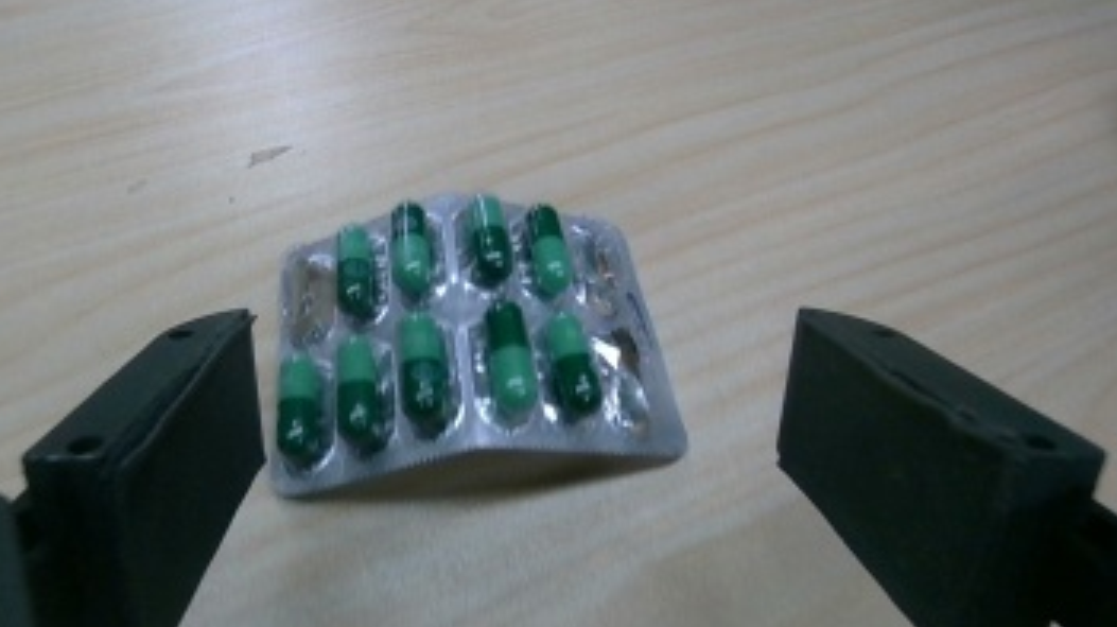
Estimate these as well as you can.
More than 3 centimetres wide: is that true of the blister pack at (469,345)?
yes
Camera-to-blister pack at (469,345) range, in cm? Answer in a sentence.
It's about 12.5 centimetres away.
